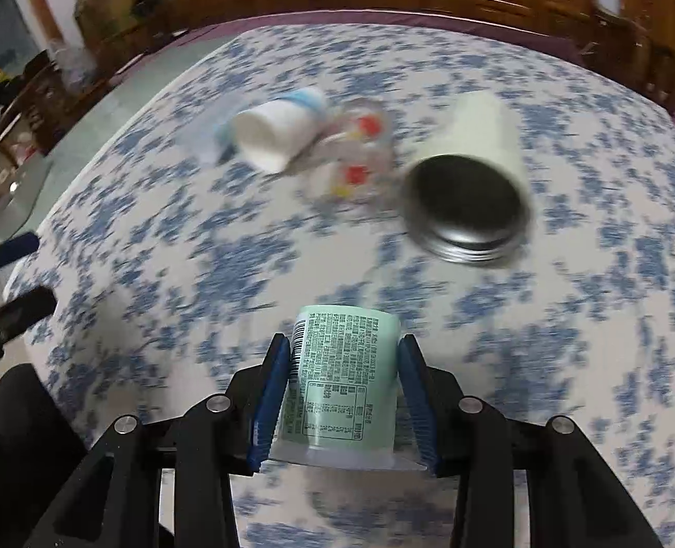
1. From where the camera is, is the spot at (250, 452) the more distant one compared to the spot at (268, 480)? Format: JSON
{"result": false}
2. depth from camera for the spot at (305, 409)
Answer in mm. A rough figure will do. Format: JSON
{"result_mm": 100}
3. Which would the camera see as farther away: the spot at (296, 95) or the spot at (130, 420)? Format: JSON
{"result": "spot at (296, 95)"}
